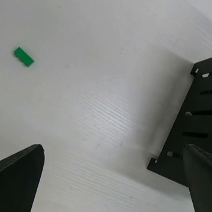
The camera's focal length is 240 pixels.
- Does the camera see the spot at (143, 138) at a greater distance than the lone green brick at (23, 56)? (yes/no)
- yes
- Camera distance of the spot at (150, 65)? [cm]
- ~36.0 cm
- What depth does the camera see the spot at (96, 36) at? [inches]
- ~13.4 in
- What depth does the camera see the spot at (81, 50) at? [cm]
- ~33.2 cm
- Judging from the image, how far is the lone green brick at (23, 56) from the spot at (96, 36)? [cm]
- ~10.2 cm
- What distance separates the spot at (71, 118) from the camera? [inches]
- ~12.7 in
